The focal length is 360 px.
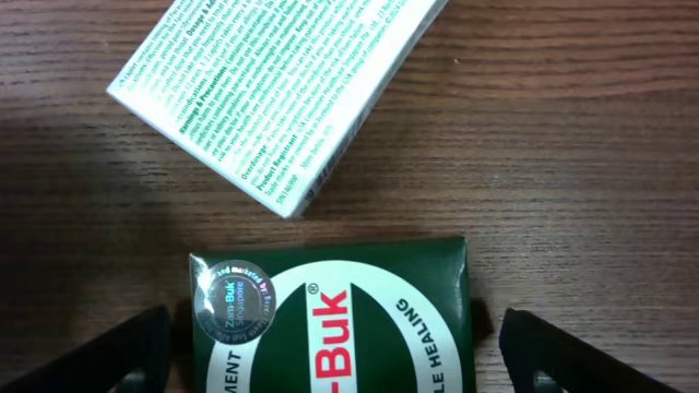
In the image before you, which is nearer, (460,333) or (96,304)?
(460,333)

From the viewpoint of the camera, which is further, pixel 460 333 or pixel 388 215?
pixel 388 215

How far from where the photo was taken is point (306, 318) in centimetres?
7.7

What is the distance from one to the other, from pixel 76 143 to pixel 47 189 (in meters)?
0.015

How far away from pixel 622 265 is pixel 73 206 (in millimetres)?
164

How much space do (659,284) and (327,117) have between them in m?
0.113

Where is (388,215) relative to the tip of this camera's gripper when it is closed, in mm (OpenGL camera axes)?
(13, 29, -10)

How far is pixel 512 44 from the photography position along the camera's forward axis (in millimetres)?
109

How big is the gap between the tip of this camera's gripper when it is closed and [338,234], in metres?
0.025

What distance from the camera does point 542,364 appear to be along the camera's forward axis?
3.05 inches

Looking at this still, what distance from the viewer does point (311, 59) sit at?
3.08 inches

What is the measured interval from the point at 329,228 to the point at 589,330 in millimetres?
84

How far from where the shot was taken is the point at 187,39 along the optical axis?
79 millimetres

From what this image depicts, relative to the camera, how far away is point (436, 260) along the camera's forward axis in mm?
80

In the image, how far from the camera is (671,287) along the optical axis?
0.108 meters

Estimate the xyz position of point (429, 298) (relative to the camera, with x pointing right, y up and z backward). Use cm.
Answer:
(1.9, -2.3, -7.9)

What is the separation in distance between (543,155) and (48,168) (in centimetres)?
14.7

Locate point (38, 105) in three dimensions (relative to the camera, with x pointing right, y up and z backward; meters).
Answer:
(-0.090, 0.026, -0.102)

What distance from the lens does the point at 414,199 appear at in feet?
0.346

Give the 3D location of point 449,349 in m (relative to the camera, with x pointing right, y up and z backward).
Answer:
(0.023, -0.034, -0.078)

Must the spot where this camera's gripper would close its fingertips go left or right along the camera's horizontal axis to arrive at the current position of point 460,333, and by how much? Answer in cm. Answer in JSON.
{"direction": "right", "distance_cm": 2.6}

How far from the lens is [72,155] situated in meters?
0.102
